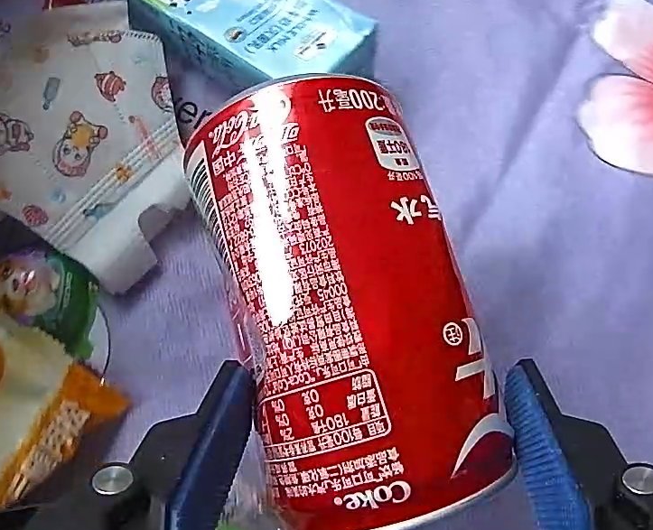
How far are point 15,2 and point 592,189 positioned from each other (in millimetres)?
333

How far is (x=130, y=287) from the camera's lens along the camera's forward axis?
0.214 meters

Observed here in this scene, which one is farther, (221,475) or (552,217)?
(552,217)

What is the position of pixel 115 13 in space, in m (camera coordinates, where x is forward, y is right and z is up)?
(0.218, -0.097, 0.110)

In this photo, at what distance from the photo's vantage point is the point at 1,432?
0.169 metres

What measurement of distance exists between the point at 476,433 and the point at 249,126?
74 mm

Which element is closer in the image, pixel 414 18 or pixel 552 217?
pixel 552 217

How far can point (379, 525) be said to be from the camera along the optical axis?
0.089 metres

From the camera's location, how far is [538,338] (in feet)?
0.635

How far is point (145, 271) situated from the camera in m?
0.212

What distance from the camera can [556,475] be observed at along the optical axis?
0.269 feet

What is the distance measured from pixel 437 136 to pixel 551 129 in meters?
0.050

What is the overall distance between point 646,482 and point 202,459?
0.071 meters

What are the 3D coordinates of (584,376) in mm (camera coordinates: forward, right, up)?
(188, 95, -42)

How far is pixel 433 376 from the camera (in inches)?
3.75

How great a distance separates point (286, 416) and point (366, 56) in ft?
0.521

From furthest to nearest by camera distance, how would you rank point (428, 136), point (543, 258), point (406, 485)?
point (428, 136)
point (543, 258)
point (406, 485)

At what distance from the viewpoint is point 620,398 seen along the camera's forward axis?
18.4cm

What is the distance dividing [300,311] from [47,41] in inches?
7.34

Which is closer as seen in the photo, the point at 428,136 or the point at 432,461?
the point at 432,461

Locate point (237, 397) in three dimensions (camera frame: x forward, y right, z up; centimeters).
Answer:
(10.5, -1.7, -2.6)

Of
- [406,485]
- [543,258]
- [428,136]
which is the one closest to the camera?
[406,485]

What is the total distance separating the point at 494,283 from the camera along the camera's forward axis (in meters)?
0.201
